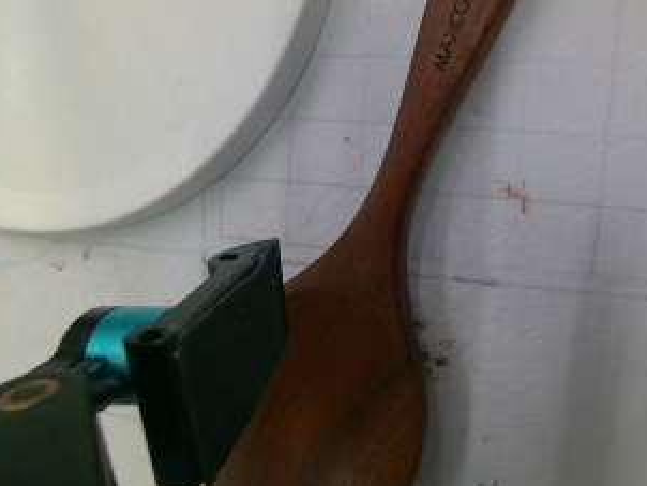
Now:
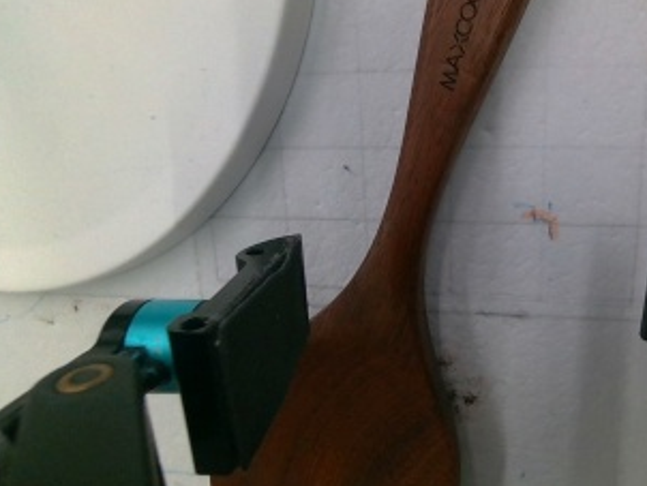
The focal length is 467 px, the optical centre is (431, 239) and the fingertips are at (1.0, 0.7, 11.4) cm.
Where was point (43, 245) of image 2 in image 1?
[67, 190]
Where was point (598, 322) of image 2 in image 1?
[561, 293]
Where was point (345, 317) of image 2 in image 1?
[333, 270]
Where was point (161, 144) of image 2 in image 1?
[185, 106]
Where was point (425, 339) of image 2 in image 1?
[404, 301]
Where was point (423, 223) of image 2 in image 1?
[410, 188]
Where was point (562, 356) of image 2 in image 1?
[527, 324]
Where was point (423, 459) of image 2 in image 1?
[392, 412]
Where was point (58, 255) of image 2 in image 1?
[79, 201]
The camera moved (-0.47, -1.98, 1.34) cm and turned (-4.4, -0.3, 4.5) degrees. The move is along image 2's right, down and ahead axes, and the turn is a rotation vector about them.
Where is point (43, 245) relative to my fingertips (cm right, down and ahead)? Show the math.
In image 1: (67, 190)
Lens distortion: small
Corrected for the turn = (67, 190) rotated by (4.4, 0.3, -4.5) degrees = (64, 183)
Shift in y = 183 - 245 = -62 px
Pixels from centre = 183 - 239 = -56 px
Depth = (focal length × move down - pixels from centre × move ahead) / shift = (467 × (-1.98) - (-56) × 1.34) / (-62) = (-924.66 - (-75.04)) / (-62) = -849.62 / (-62) = 13.7 cm
Right of the camera = (x - centre x) × depth / focal length = (43 - 431) × 13.7 / 467 = -11.4 cm
Down from the camera = (y - centre y) × depth / focal length = (245 - 239) × 13.7 / 467 = 0.2 cm
From the fingertips = (right, down, depth) - fingertips = (-11.4, 0.2, 13.7) - (1.0, 0.7, 11.4) = (-12.4, -0.5, 2.3) cm
If I closed now, would that point be between the fingertips? no
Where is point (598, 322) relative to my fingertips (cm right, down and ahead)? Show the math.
In image 1: (561, 293)
Lens distortion: small
Corrected for the turn = (561, 293) rotated by (4.4, 0.3, -4.5) degrees = (565, 247)
Shift in y = 247 - 322 = -75 px
Pixels from centre = 247 - 239 = 8 px
Depth = (focal length × move down - pixels from centre × move ahead) / shift = (467 × (-1.98) - 8 × 1.34) / (-75) = (-924.66 - 10.72) / (-75) = -935.38 / (-75) = 12.5 cm
Right of the camera = (x - centre x) × depth / focal length = (598 - 431) × 12.5 / 467 = 4.5 cm
Down from the camera = (y - centre y) × depth / focal length = (322 - 239) × 12.5 / 467 = 2.2 cm
From the fingertips = (right, down, depth) - fingertips = (4.5, 2.2, 12.5) - (1.0, 0.7, 11.4) = (3.5, 1.5, 1.1) cm
If I closed now, would that point be between the fingertips? maybe
